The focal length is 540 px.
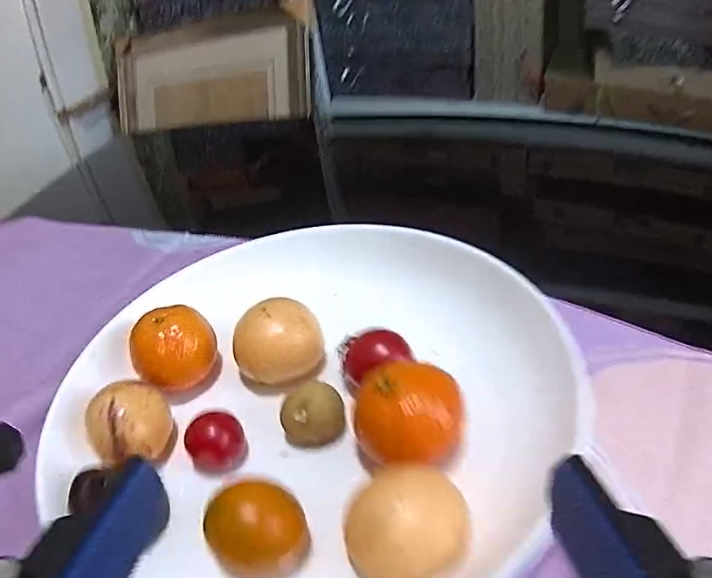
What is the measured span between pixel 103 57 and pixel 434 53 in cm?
101.0

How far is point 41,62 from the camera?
1.261 meters

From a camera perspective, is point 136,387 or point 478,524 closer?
point 478,524

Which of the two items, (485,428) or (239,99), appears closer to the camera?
(485,428)

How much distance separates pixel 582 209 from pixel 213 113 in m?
0.998

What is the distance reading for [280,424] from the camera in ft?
0.776

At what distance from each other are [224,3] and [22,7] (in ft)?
1.955

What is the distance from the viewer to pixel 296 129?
1507 millimetres

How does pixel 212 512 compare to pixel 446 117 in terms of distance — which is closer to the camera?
pixel 212 512

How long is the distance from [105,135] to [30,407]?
1.507m

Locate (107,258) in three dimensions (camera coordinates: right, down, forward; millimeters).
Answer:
(-217, -29, 436)

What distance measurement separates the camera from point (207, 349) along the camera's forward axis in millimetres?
270

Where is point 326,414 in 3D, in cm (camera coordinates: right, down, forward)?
(-1.3, 5.4, 22.8)

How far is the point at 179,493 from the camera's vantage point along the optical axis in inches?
8.88

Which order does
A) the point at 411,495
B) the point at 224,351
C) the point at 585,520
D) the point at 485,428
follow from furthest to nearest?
the point at 224,351 → the point at 485,428 → the point at 411,495 → the point at 585,520

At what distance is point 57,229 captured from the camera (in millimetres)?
510

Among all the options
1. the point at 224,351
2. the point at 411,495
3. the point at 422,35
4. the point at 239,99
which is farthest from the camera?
the point at 239,99

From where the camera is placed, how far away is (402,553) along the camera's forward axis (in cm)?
16.7

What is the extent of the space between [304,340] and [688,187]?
3.906 ft

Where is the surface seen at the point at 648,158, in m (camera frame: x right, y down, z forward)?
(0.681, -0.313, 1.099)

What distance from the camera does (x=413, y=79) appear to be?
128.3 centimetres

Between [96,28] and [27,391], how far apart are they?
1.506 m

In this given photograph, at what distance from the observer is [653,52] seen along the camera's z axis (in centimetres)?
97.4
